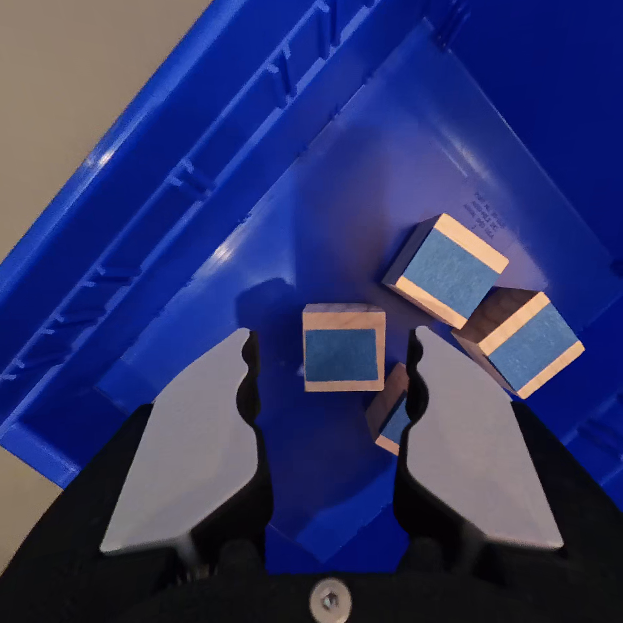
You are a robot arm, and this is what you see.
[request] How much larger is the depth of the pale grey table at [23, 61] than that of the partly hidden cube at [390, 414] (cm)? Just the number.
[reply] 2.6
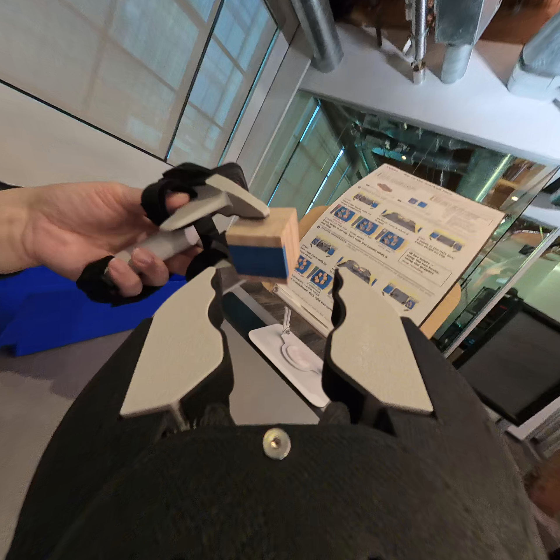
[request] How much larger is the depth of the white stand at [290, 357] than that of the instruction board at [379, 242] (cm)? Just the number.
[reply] 7.1
